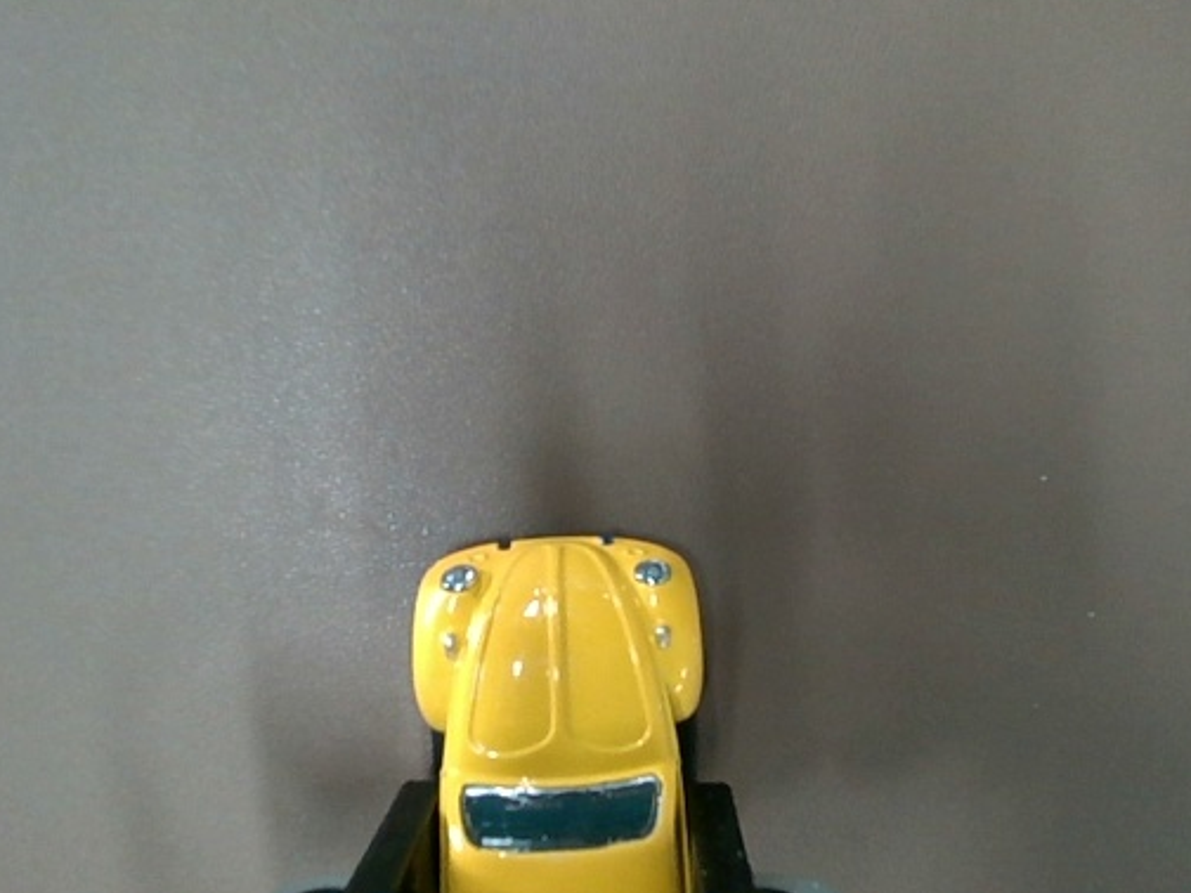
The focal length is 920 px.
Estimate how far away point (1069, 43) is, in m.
0.161
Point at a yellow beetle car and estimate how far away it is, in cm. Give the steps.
Pixel: (558, 646)
Edges: (440, 789), (681, 789)
Span in the image = 681 - 440 = 241 px
Physical span: about 3.6 cm
Distance from the camera = focal length * physical span / span in the image = 920 * 3.6 / 241 = 13.7 cm
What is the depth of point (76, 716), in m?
0.157
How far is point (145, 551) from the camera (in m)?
0.156
